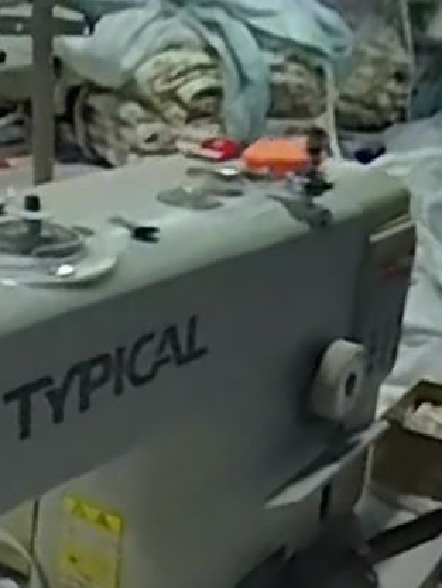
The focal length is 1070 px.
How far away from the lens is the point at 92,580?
518 millimetres

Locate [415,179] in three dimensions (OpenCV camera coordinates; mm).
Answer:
(309, -178, 1738)

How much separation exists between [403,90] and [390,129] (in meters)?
0.104

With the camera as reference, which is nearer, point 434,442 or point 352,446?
point 352,446

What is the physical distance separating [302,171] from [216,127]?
1.065 meters

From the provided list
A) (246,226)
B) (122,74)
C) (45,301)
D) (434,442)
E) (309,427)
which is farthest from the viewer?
(122,74)

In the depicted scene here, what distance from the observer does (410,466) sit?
68.6cm

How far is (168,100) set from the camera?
1520mm

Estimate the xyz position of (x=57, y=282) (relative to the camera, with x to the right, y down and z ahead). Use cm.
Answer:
(-5.6, -0.4, 37.1)

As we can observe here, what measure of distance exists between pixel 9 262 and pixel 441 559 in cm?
36.9

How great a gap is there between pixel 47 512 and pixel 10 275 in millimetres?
196

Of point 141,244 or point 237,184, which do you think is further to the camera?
point 237,184

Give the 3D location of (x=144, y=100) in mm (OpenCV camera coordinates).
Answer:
(-106, -266, 1542)

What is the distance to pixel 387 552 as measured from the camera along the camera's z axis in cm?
62.2

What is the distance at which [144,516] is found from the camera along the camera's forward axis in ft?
1.656

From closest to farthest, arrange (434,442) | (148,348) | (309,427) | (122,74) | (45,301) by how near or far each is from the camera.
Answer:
1. (45,301)
2. (148,348)
3. (309,427)
4. (434,442)
5. (122,74)

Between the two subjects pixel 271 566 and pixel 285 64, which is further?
pixel 285 64

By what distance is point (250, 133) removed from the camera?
1.589 meters

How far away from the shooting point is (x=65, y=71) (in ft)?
5.305

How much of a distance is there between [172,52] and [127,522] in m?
1.072

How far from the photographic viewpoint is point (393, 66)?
225.2cm

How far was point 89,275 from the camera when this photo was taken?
37.7 centimetres

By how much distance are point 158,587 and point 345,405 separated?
13.0 centimetres
